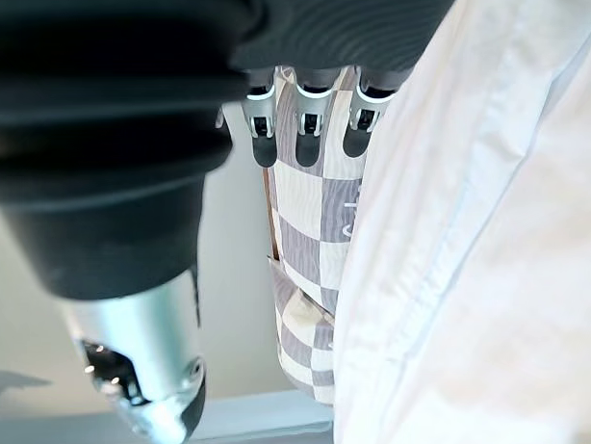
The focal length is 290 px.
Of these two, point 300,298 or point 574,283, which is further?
point 300,298

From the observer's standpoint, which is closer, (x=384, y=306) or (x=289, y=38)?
(x=289, y=38)

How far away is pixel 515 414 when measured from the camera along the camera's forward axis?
0.763 feet

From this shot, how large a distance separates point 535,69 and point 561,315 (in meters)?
0.167

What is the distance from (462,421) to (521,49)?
34.0cm

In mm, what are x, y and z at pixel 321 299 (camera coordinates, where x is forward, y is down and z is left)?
(725, 195, -64)

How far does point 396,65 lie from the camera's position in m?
0.083

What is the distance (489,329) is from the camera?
0.256 meters

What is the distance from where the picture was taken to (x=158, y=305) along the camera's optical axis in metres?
0.063

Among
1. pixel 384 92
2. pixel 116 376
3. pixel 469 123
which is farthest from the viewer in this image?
pixel 469 123

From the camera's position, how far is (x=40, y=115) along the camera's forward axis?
4.2cm

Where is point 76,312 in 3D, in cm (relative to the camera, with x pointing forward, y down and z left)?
(5.9, 1.9, 4.6)

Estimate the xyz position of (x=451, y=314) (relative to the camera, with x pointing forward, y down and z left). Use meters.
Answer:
(0.302, 0.096, -0.162)

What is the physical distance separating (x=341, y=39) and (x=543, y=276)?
9.09 inches

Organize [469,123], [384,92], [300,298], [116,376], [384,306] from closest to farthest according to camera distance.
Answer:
[116,376]
[384,92]
[469,123]
[384,306]
[300,298]

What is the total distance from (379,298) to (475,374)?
0.165m

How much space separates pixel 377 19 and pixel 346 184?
1.575ft

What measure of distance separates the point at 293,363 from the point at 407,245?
702 millimetres

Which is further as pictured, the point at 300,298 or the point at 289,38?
the point at 300,298

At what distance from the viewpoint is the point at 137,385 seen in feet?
0.216

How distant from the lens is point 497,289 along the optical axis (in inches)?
9.70

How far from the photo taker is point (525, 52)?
20.4 cm

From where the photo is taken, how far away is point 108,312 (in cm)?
5.9
